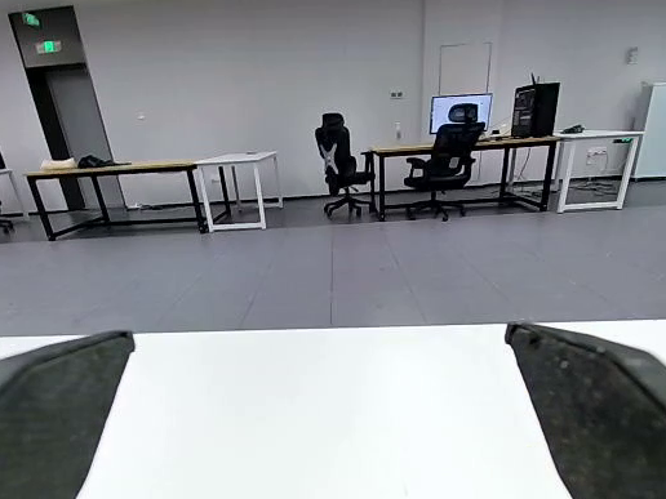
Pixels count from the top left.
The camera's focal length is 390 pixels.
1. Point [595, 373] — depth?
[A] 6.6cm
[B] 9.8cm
[A] 6.6cm
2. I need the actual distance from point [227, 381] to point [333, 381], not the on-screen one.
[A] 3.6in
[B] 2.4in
[A] 3.6in
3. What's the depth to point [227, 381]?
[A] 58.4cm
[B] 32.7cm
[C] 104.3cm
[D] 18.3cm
[B] 32.7cm
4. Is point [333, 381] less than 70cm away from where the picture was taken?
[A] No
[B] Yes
[B] Yes
